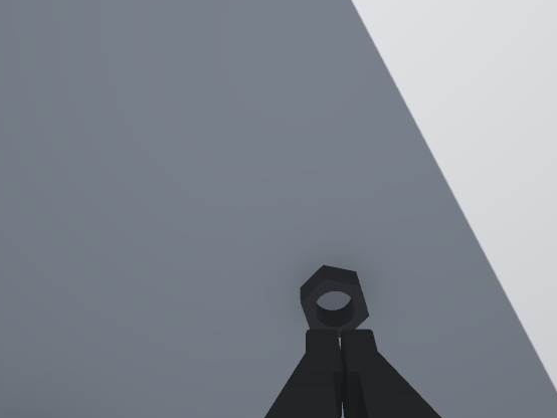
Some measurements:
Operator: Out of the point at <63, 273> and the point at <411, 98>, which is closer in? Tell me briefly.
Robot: That would be the point at <411, 98>.
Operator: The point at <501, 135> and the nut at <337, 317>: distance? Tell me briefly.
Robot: Just about 7.6 cm.
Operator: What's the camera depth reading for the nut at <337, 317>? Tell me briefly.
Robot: Around 15.8 cm.
